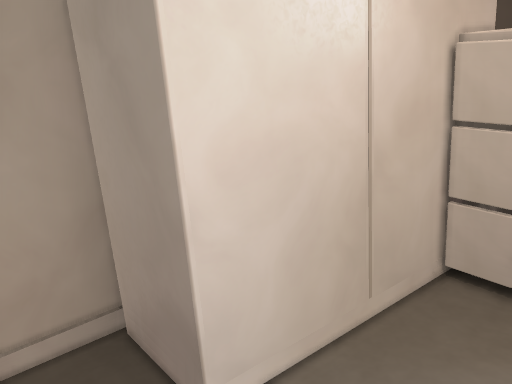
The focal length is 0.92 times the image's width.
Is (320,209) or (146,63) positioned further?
(320,209)

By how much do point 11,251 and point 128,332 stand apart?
555mm

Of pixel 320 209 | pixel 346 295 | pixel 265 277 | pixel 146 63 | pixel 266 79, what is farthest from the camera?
pixel 346 295

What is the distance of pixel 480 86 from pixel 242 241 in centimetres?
114.3

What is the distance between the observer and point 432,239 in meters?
2.096

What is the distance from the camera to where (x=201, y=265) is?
134.0 cm

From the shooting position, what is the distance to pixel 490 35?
1815mm

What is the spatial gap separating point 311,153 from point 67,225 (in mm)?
959

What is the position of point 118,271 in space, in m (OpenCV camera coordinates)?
(-0.529, 0.306, 1.828)

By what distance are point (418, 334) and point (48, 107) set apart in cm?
158.8

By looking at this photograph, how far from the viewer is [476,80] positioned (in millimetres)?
1841

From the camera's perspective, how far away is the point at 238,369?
1510 millimetres

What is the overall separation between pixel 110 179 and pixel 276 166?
1.973 feet

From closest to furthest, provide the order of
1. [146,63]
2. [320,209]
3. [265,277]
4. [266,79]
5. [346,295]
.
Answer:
[146,63] < [266,79] < [265,277] < [320,209] < [346,295]

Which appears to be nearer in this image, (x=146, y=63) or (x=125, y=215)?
(x=146, y=63)

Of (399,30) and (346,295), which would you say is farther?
(346,295)

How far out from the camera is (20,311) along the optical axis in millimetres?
1742

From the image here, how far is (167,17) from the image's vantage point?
3.720 ft

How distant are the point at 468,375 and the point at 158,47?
1403mm

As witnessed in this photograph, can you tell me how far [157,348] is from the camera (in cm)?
169.1

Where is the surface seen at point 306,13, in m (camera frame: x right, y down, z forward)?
(0.149, -0.525, 1.398)

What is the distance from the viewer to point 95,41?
4.743ft

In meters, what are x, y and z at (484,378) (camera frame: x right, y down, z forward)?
(0.746, 0.609, 1.550)
